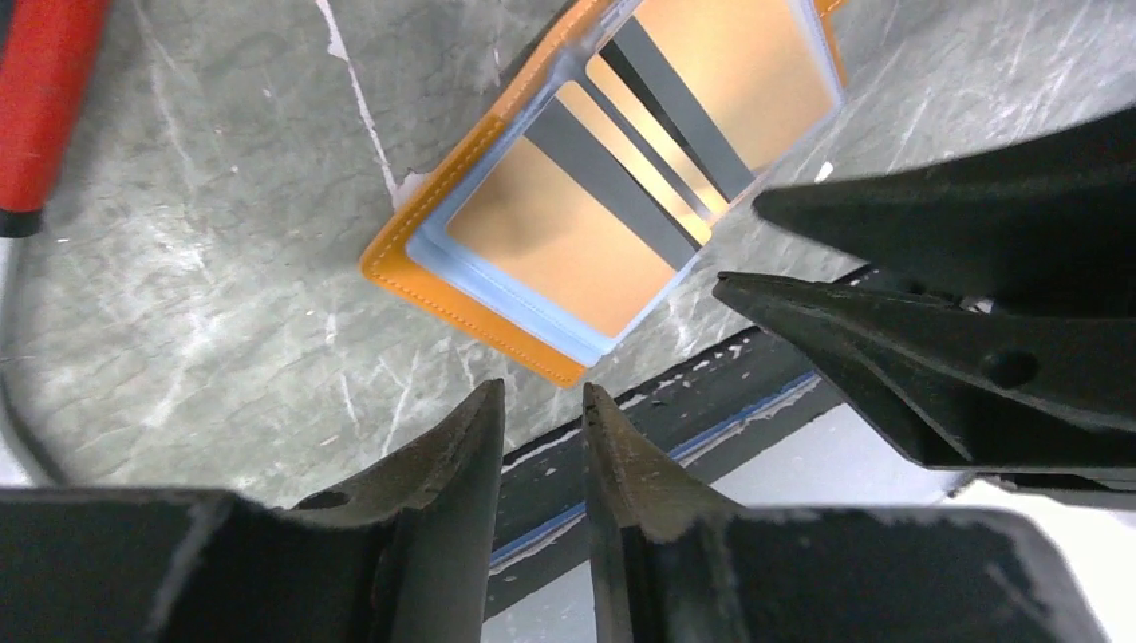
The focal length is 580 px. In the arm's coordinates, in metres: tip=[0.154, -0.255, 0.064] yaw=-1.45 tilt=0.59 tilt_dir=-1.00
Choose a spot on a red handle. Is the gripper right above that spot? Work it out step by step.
Red handle: pixel (56, 26)
Going straight down, the gripper lands at: (468, 299)
Gap right in the picture ≈ -0.070 m
Gap up in the picture ≈ 0.085 m
Picture right, in the arm's axes = (cos(yaw), sin(yaw)) = (cos(-1.45), sin(-1.45)) = (0.121, -0.993)
Picture up, in the arm's axes = (-sin(yaw), cos(yaw)) = (0.993, 0.121)
Move = gap right × picture right + gap up × picture up = -0.070 × (0.121, -0.993) + 0.085 × (0.993, 0.121) = (0.076, 0.080) m
Target = tip + move = (0.154, -0.255) + (0.076, 0.080) = (0.230, -0.175) m
Distance to move = √(0.076² + 0.080²) = 0.110 m
Lined up (within 0.02 m)? 0.110 ≥ 0.02, so no
